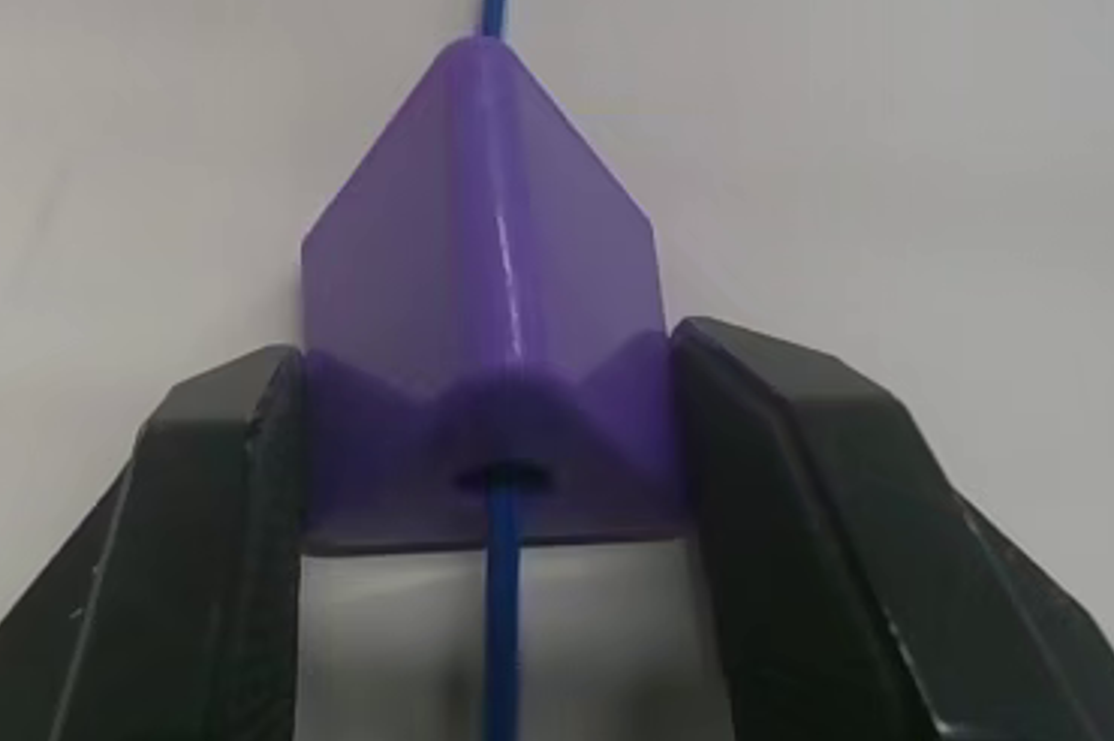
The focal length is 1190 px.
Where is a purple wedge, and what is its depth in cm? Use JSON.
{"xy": [483, 299], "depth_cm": 8.1}
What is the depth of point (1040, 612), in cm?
6.2
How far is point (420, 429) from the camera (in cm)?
8.3
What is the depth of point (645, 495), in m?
0.09
